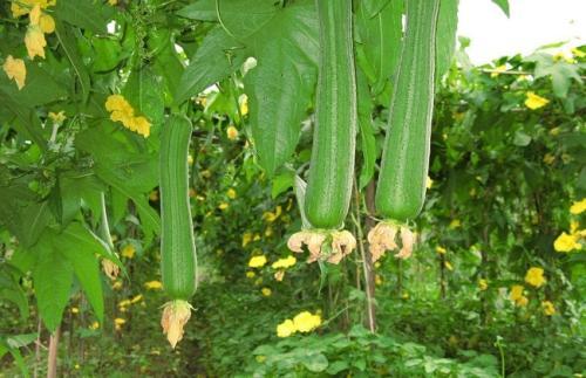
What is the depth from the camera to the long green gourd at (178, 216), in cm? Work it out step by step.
Edges: (177, 114), (180, 341)
Real span across the line of sight ≈ 27.6 cm
Span in the image = √((180 − 177)² + (341 − 114)²) = 227 px
Focal length ≈ 710 px
Distance from the camera = focal length × real span / span in the image = 710 × 27.6 / 227 = 86.3 cm
